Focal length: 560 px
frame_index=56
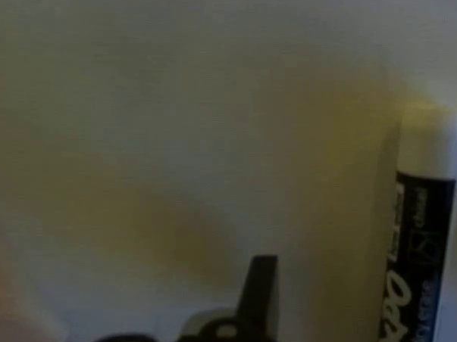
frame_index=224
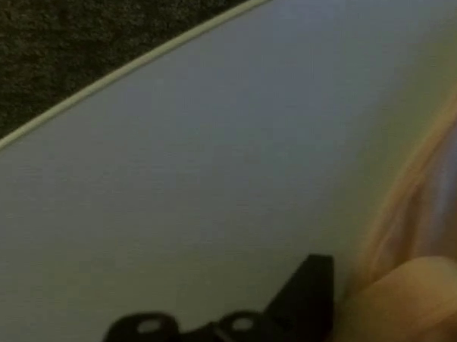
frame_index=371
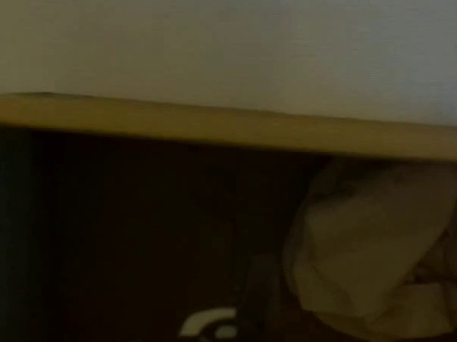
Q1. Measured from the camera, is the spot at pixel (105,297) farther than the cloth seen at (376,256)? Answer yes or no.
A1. Yes.

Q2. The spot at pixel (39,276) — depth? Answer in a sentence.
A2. In this image, the depth of the spot at pixel (39,276) is roughly 53.9 cm.

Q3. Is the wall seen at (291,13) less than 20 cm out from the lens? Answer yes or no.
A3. No.

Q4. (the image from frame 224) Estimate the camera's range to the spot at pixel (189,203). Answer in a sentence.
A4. The z-distance from the camera to the spot at pixel (189,203) is 16.2 cm.

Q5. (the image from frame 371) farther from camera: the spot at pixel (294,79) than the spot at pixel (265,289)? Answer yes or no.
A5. Yes.

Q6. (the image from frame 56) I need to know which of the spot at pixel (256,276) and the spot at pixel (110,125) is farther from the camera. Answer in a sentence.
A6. Between the spot at pixel (256,276) and the spot at pixel (110,125), the object deeper in the scene is the spot at pixel (110,125).

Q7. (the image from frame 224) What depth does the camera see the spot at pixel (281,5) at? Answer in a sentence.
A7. The distance from the camera to the spot at pixel (281,5) is 15.7 cm.

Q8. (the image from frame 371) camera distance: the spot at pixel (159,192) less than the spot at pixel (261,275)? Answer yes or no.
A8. No.

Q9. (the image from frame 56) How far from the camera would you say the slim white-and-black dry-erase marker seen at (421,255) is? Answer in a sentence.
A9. From the lens, the slim white-and-black dry-erase marker seen at (421,255) is about 14.6 cm away.

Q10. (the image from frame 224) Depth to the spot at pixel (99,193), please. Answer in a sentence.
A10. Relative to the camera, the spot at pixel (99,193) sits at a depth of 16.3 cm.

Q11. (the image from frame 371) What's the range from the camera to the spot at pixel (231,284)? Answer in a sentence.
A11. From where the picture was taken, the spot at pixel (231,284) is about 55.8 cm away.

